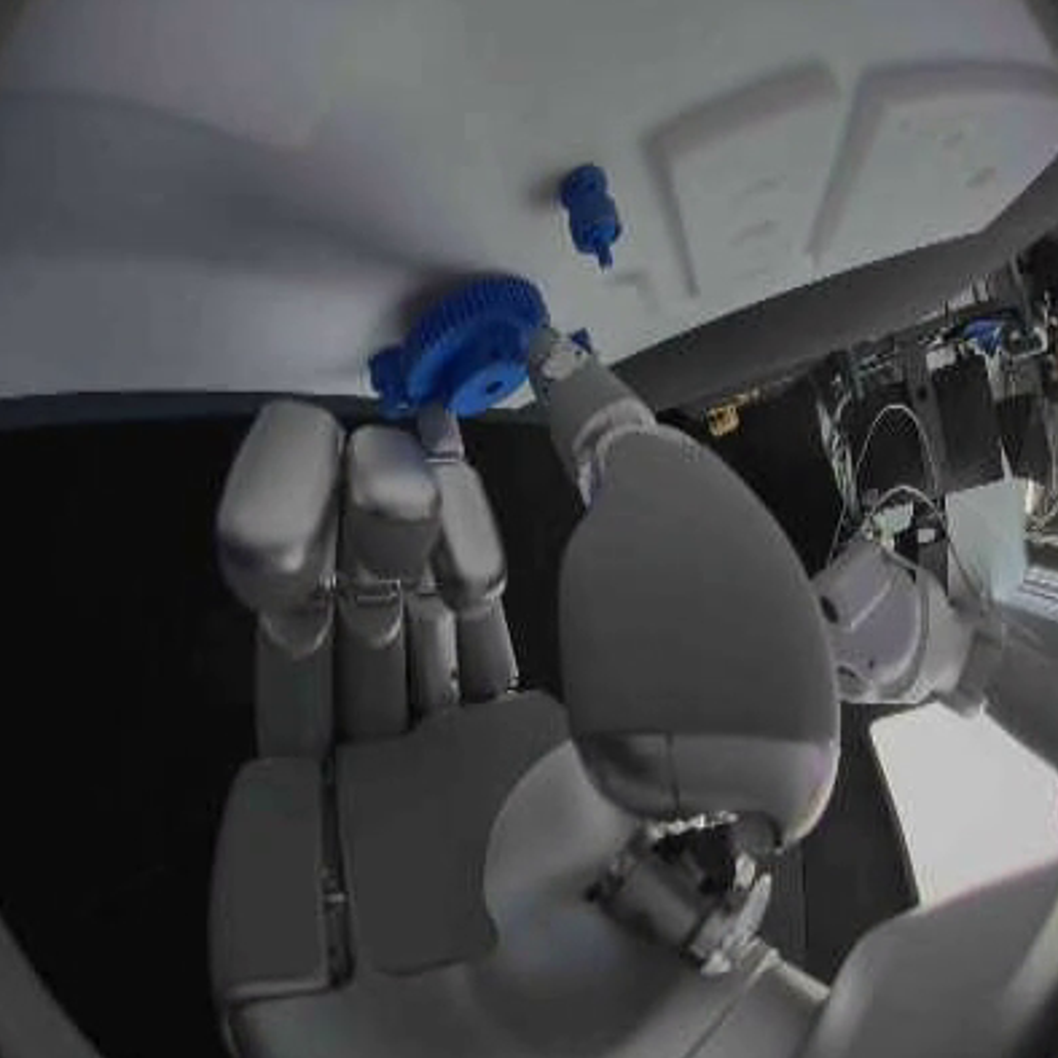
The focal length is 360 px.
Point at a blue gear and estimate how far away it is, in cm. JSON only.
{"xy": [468, 353], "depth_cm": 12.3}
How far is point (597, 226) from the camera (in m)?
0.082
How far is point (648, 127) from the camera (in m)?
0.068
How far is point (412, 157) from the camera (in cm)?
6.4
